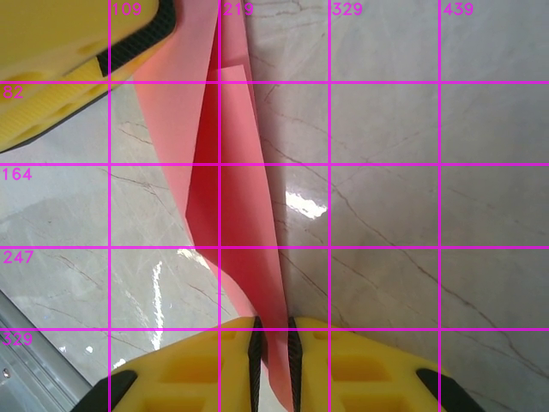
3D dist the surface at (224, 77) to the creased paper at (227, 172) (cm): 2.3
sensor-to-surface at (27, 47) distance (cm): 4.3
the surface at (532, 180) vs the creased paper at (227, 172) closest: surface at (532, 180)
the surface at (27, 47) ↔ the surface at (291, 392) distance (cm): 10.1
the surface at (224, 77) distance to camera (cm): 7.8
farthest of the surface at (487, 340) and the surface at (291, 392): surface at (291, 392)
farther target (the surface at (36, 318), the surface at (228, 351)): surface at (36, 318)
